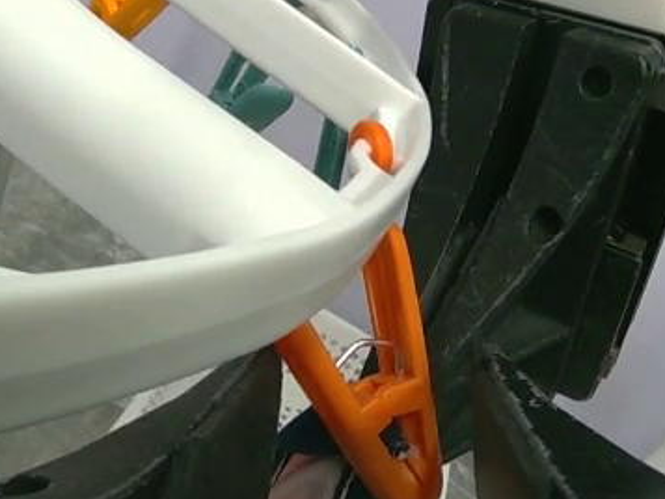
(1) I'd like the distance from the camera to the spot at pixel (17,215).
a: 133.4 cm
b: 241.4 cm
c: 437.0 cm
d: 73.7 cm
Solution: d
(2) Of the orange clip at pixel (393,423) and the spot at pixel (421,15), is the latter farther from the camera?
a: No
b: Yes
Solution: b
(3) does the spot at pixel (351,486) exceed 7.8 cm in distance from the camera
a: No
b: Yes
Solution: b
(4) Depth estimate for the spot at pixel (386,323), please.
a: 15.0 cm
b: 32.9 cm
Solution: a
(5) Tell me the distance between the camera and the spot at pixel (662,10).
a: 8.6 cm
b: 16.2 cm
Solution: b
(6) What's the 3D distance the spot at pixel (421,15) to the orange clip at pixel (393,423)?
a: 89.0 cm
b: 63.3 cm
c: 125.0 cm
d: 45.0 cm
Solution: b
(7) Does the spot at pixel (565,244) lie farther from the camera than the spot at pixel (209,79)?
a: No
b: Yes
Solution: a
